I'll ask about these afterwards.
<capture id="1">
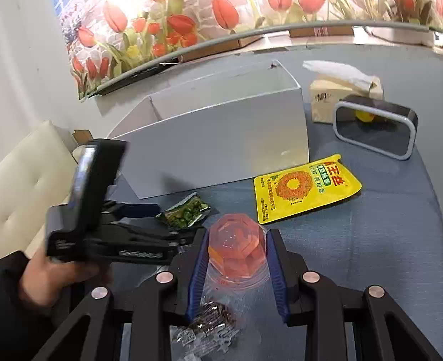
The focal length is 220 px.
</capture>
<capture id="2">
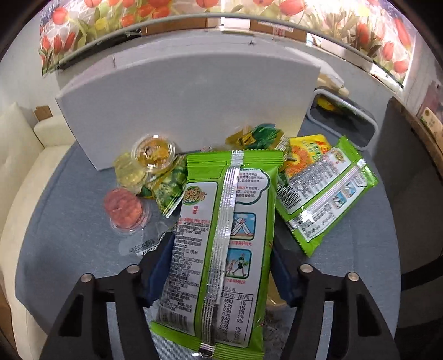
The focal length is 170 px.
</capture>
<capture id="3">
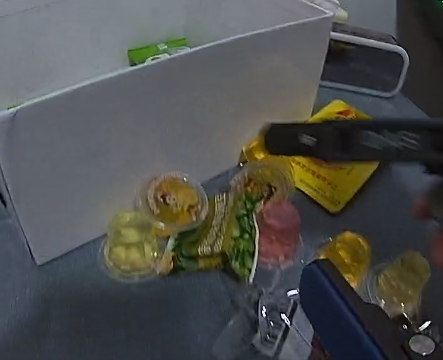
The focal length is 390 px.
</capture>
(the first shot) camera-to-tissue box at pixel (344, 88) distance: 30.3 centimeters.
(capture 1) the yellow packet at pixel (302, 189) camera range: 24.9 centimeters.
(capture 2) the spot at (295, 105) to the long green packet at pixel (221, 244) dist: 18.1 centimeters.
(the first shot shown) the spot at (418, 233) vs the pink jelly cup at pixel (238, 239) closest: The pink jelly cup at pixel (238, 239).
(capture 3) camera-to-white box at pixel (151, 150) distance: 24.3 centimeters.
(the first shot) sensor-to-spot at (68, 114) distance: 107.9 centimeters.
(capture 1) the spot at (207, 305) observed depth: 18.6 centimeters.
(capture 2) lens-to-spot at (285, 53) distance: 17.1 centimeters.
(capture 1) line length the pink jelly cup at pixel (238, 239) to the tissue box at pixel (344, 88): 32.7 centimeters.
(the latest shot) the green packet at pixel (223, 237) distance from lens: 23.9 centimeters.
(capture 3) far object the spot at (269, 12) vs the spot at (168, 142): The spot at (269, 12).
